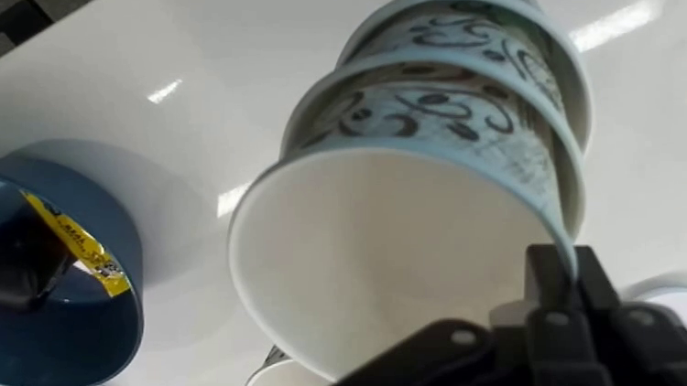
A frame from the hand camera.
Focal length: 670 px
checking depth order, the point at [638, 112] or the point at [88, 117] nearer the camera? Tell me briefly. The point at [638, 112] is the nearer one.
Given 0.09 m, is the point at [346, 362] nearer the camera than that? Return a boolean. False
Does the gap between the lens and the point at [653, 310] exceed 0.065 m? Return a boolean. True
As seen in the photo, which lies farther from the camera: the point at [124, 126] or the point at [288, 296]? Tell me briefly. The point at [124, 126], it's more distant.
